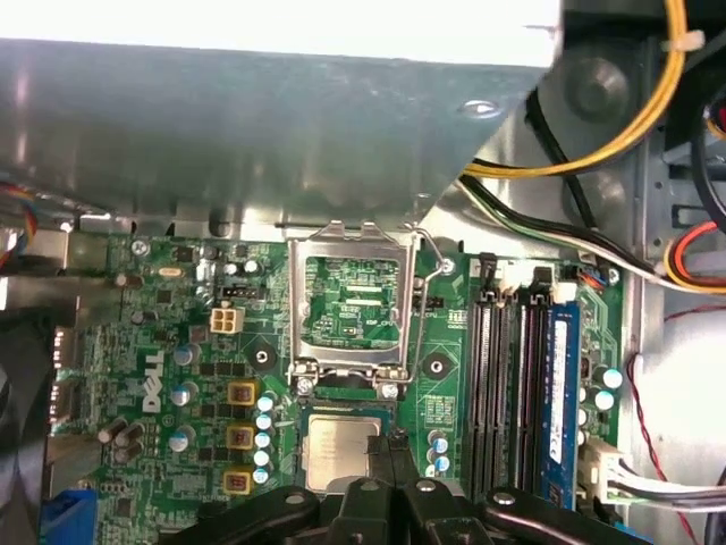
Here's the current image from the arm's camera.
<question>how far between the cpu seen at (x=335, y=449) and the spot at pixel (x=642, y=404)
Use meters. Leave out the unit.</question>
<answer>0.14</answer>
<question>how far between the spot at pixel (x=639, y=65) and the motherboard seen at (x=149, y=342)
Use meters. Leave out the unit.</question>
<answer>0.26</answer>
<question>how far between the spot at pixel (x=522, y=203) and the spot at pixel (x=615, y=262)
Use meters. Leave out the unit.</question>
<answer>0.05</answer>
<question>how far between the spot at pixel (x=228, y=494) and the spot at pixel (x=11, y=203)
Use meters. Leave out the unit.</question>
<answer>0.14</answer>
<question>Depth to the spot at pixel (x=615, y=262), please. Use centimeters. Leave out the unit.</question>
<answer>19</answer>
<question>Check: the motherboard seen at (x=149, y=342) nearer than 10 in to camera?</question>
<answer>yes</answer>
